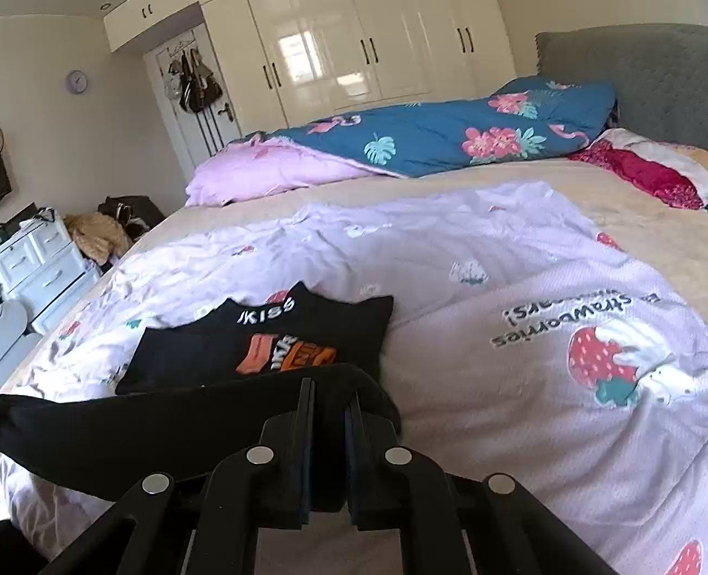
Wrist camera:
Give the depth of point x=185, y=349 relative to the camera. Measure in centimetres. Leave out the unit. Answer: 45.0
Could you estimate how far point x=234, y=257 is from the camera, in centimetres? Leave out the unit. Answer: 70.7
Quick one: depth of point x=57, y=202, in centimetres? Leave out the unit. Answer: 157.2
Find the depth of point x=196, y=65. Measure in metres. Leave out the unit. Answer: 2.472
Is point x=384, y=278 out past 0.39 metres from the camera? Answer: Yes
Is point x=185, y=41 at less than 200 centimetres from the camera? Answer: No
